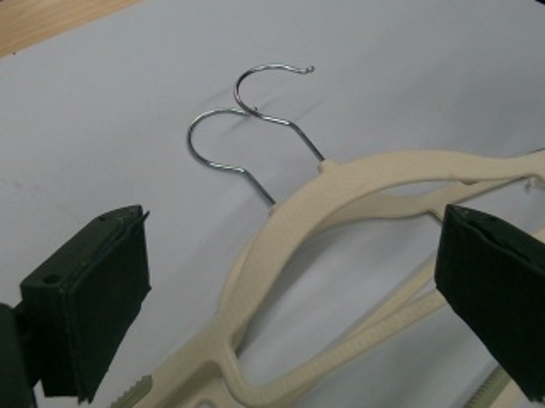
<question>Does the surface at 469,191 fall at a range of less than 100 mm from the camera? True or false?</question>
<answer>false</answer>
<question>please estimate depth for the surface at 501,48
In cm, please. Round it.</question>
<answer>31 cm</answer>
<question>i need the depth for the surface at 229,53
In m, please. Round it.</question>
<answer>0.26 m</answer>
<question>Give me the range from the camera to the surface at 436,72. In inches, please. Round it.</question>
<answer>11 in</answer>
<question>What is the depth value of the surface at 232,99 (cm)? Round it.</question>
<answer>24 cm</answer>
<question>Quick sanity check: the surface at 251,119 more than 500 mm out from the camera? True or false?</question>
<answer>false</answer>
